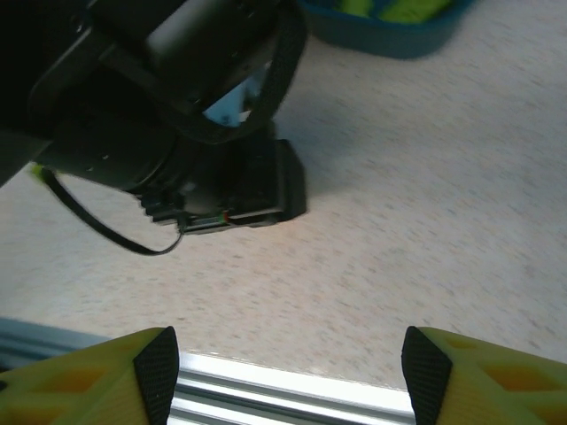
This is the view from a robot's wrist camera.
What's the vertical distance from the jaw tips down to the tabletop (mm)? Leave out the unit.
219

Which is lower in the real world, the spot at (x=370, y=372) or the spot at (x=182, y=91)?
spot at (x=370, y=372)

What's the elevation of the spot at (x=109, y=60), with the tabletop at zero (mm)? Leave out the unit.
233

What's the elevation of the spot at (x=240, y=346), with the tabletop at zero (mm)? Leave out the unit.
0

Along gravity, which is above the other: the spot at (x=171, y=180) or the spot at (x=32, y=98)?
spot at (x=32, y=98)

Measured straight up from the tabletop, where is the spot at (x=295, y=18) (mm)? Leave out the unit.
210

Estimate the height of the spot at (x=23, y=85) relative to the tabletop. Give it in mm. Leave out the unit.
241

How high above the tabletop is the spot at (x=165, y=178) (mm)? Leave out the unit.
173

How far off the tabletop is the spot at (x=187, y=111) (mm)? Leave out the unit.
201

